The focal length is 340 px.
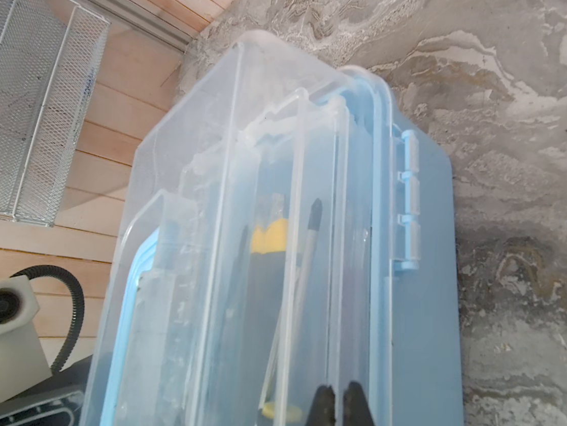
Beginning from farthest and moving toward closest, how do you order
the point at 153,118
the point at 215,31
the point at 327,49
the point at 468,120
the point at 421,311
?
the point at 153,118, the point at 215,31, the point at 327,49, the point at 468,120, the point at 421,311

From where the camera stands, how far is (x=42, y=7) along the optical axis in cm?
59.9

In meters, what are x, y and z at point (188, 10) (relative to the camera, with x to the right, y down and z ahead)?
(-0.174, -0.357, 0.670)

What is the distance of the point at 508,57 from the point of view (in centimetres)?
16.4

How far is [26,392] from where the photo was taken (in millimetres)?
237

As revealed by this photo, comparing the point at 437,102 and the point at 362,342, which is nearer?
the point at 362,342

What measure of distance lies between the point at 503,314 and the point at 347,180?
3.93 inches

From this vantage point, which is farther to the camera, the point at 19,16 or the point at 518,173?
the point at 19,16

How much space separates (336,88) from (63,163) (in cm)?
60.2

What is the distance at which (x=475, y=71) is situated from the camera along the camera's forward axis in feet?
0.587

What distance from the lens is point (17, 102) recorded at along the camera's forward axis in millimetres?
611

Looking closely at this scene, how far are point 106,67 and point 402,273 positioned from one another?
75.6 centimetres

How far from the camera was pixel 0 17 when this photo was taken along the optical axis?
23.24 inches

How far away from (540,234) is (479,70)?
9.4cm

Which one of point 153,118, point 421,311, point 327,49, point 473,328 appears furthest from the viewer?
point 153,118

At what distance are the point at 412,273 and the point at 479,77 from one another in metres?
0.120

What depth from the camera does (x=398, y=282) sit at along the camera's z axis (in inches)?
4.70

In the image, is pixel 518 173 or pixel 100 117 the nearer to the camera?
pixel 518 173

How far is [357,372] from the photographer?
0.330 feet

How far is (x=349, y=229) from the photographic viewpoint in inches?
4.37

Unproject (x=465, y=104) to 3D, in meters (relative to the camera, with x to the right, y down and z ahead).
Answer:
(0.104, -0.058, 0.180)

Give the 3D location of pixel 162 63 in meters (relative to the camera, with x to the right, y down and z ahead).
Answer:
(-0.250, -0.297, 0.765)

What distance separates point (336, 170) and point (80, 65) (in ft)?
2.065
